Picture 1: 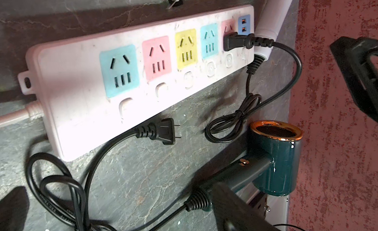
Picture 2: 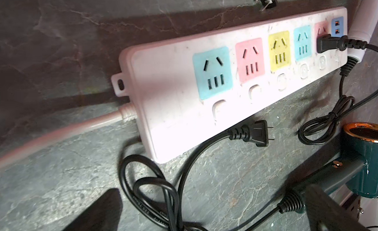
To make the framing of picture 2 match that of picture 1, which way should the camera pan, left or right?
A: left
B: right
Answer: B
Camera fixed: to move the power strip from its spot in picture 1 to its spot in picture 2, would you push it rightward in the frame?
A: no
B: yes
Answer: B
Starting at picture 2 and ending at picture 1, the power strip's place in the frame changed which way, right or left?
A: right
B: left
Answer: B
